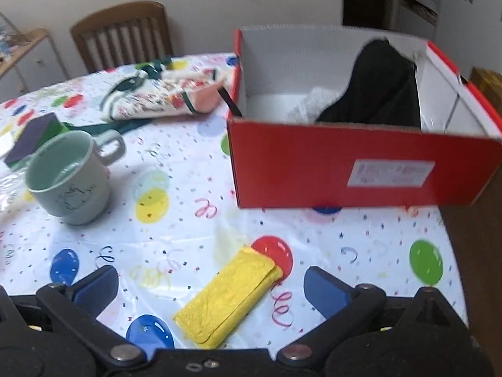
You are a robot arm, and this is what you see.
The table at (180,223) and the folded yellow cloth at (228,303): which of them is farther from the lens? Of the pair the table at (180,223) and the folded yellow cloth at (228,303), the one farther out is the table.
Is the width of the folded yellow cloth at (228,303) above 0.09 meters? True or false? false
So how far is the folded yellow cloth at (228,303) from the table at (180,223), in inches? Measured point to point, the folded yellow cloth at (228,303) and the table at (180,223) are 4.0 inches apart.
